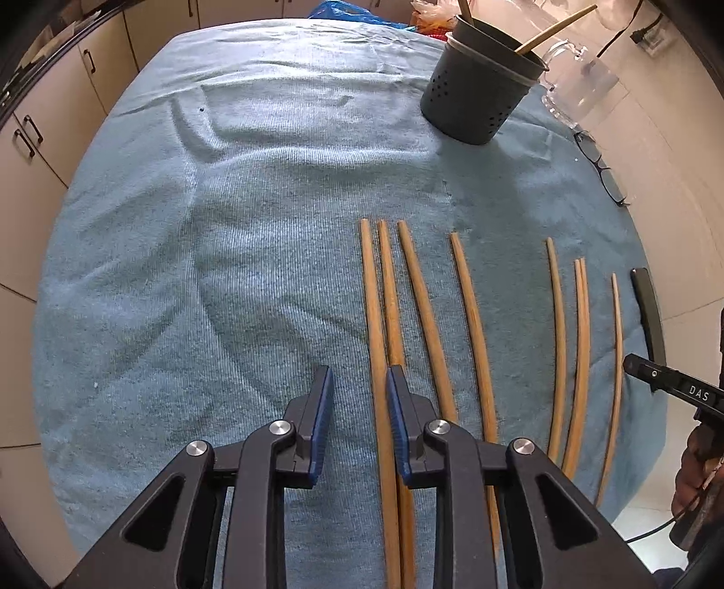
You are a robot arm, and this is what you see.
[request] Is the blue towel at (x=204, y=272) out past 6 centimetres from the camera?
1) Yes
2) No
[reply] 1
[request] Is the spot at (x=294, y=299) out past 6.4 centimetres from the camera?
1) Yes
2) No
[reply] 1
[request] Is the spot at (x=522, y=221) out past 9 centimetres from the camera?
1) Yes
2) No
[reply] 1
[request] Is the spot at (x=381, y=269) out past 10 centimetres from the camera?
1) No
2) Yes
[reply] 2
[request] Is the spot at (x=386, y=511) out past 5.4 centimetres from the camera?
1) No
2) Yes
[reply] 2
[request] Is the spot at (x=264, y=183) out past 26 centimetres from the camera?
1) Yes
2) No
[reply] 2
